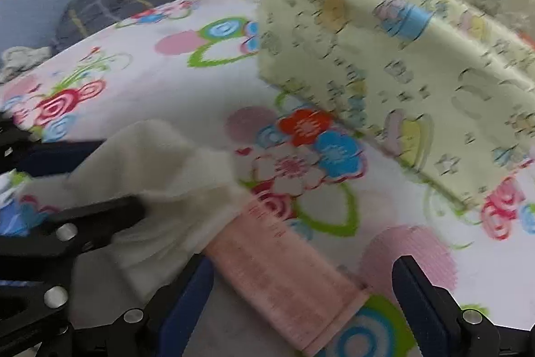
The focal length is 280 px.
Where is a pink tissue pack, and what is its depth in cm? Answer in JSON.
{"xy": [303, 295], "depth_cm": 11.3}
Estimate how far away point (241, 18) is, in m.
0.291
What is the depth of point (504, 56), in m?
0.190
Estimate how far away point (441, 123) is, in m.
0.142
